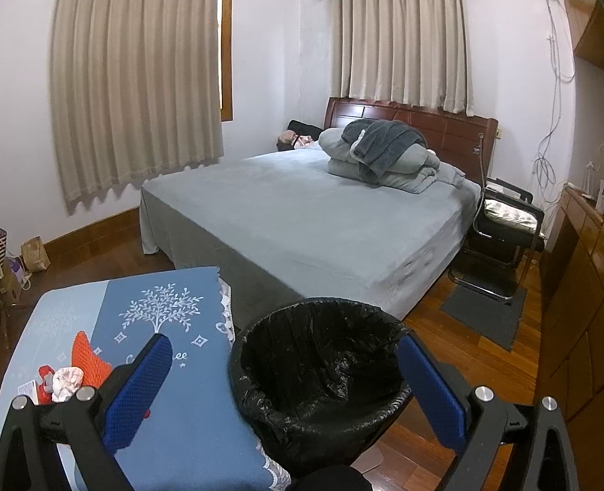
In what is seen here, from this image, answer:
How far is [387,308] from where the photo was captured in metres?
0.89

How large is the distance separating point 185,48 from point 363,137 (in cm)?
178.6

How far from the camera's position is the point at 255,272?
2.954 ft

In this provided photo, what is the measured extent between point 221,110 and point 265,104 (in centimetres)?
59.2

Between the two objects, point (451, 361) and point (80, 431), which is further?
point (451, 361)

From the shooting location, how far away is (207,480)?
26.1 centimetres

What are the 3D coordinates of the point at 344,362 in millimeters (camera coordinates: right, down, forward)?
(103, 274, 603)

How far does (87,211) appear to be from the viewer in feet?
5.88

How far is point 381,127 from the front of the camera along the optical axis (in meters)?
1.47

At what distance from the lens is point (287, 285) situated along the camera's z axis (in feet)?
2.60

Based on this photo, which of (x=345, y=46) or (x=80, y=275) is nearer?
(x=80, y=275)

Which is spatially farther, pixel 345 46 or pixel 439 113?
pixel 345 46

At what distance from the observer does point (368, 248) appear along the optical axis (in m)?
0.93

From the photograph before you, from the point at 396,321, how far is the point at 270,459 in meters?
0.36

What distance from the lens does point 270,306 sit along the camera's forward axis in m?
0.89

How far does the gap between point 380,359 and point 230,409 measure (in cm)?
31.4

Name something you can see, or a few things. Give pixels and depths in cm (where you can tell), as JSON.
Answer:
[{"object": "black chair", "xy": [502, 231], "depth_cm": 126.6}, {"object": "grey bed", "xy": [306, 231], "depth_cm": 102.2}, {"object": "black bag", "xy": [319, 370], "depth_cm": 57.1}, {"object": "orange net", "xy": [87, 356]}]

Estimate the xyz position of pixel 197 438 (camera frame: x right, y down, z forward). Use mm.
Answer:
(-157, 293, 319)
